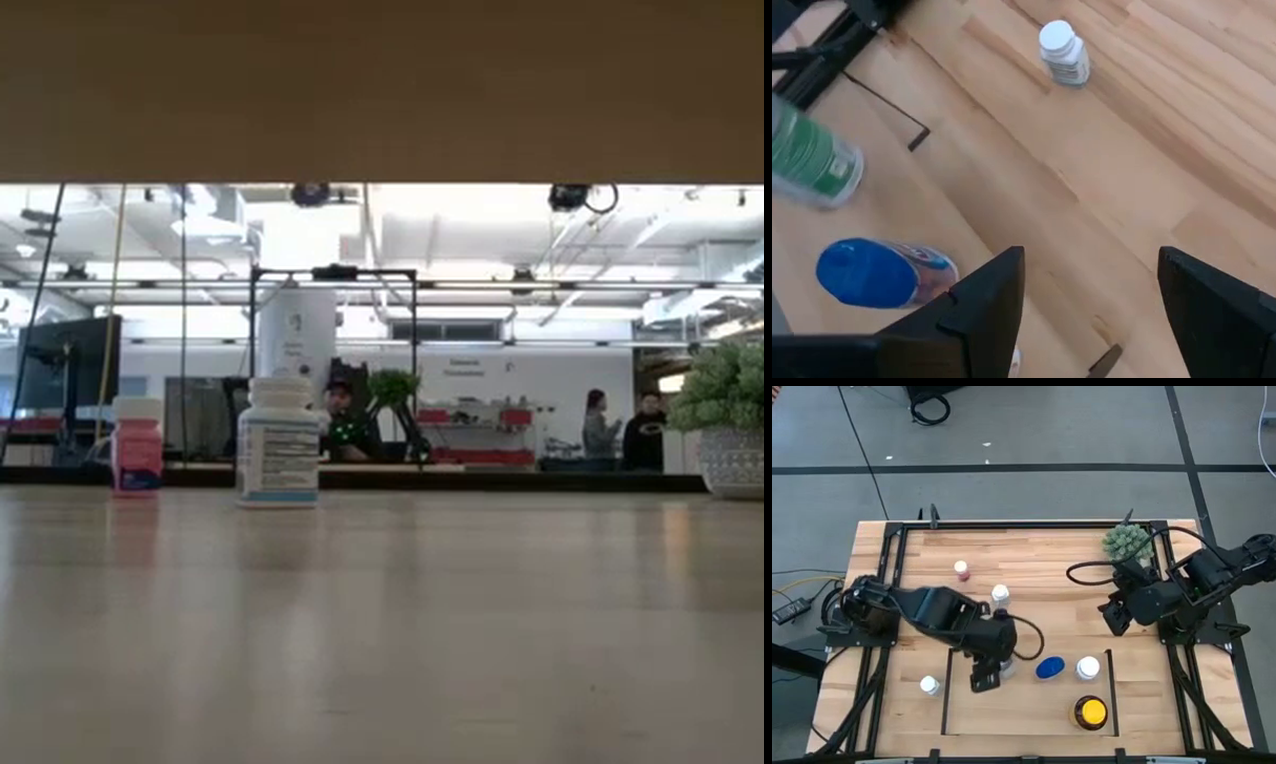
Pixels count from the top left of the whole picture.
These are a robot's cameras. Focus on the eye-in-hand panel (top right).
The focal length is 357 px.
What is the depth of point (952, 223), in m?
0.31
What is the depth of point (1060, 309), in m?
0.42
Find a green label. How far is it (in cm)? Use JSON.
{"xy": [797, 158], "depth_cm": 25.2}
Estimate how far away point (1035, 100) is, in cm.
49.2
